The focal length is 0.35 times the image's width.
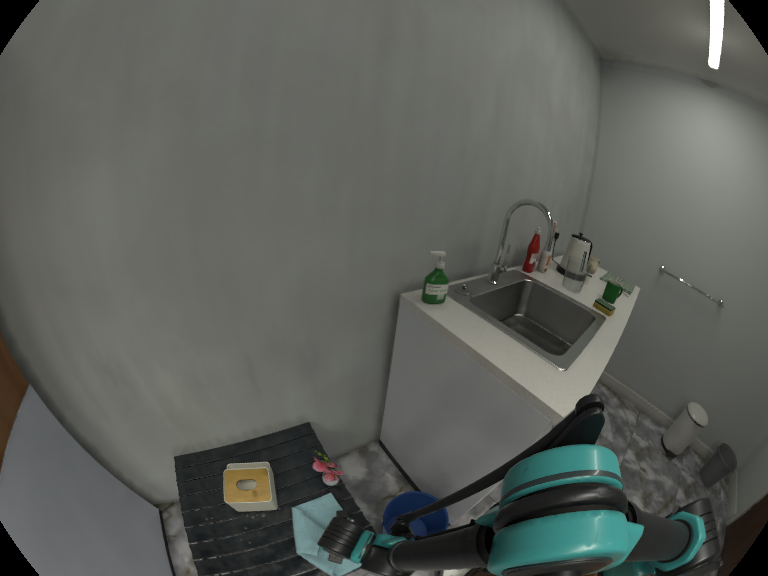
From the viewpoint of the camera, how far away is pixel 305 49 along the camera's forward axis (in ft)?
1.39

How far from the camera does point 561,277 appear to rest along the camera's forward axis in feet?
3.91

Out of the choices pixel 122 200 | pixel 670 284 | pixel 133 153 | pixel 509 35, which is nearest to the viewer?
pixel 133 153

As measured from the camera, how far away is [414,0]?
1.490 feet

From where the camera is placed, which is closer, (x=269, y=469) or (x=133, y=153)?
(x=133, y=153)

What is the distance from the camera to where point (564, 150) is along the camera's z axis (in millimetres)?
1167

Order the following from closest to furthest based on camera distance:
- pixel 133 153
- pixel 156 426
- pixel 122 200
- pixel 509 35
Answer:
pixel 133 153, pixel 122 200, pixel 156 426, pixel 509 35

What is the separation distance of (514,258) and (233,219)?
4.065ft

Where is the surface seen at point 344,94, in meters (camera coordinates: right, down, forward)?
(-0.094, -0.462, 0.527)

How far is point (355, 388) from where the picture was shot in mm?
1003

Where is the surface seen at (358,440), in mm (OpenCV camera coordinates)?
(-128, 763, 1203)

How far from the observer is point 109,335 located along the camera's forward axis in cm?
42.2

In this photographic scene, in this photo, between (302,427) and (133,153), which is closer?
(133,153)

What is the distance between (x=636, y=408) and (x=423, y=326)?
2222mm

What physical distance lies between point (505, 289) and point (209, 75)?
1169mm

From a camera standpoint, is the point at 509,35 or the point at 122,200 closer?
the point at 122,200

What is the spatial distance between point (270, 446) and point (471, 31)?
1596 millimetres

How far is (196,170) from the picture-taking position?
0.43m

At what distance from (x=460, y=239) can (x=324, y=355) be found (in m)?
0.63

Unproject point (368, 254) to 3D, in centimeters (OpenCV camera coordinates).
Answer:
(-4.5, -9.6, 77.3)

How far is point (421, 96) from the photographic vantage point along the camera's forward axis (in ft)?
2.06

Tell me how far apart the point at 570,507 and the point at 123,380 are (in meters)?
0.94

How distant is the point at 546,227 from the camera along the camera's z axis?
1351mm
